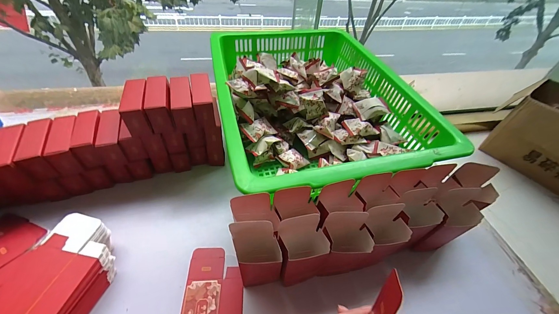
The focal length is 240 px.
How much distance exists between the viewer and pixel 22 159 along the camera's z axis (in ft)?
1.09

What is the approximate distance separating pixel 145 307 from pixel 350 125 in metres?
0.45

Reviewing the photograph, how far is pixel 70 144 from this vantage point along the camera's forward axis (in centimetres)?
35.8

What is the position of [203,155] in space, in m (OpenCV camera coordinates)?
(-0.148, -0.003, 0.458)

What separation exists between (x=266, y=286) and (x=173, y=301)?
0.12 m

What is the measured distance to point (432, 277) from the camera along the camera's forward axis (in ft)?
1.35

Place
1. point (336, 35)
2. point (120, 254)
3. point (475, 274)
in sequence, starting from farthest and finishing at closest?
point (336, 35)
point (475, 274)
point (120, 254)

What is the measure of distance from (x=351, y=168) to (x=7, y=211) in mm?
542

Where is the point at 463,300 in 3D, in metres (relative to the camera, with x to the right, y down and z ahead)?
(0.298, 0.233, 0.382)

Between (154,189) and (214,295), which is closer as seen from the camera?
(214,295)

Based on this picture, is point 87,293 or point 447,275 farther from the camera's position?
point 447,275

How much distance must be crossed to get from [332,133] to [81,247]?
17.36 inches

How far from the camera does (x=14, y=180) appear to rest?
350 mm

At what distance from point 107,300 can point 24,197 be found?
9.21 inches

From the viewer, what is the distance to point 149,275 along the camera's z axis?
0.34 meters

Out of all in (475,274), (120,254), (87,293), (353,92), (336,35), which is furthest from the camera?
(336,35)

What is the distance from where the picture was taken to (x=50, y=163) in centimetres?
35.3

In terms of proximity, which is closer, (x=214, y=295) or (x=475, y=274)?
(x=214, y=295)

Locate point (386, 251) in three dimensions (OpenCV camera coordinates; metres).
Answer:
(0.148, 0.131, 0.325)

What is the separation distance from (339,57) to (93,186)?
66.2cm

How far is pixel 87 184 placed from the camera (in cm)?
40.8

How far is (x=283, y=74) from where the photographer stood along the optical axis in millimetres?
489

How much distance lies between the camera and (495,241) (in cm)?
41.9
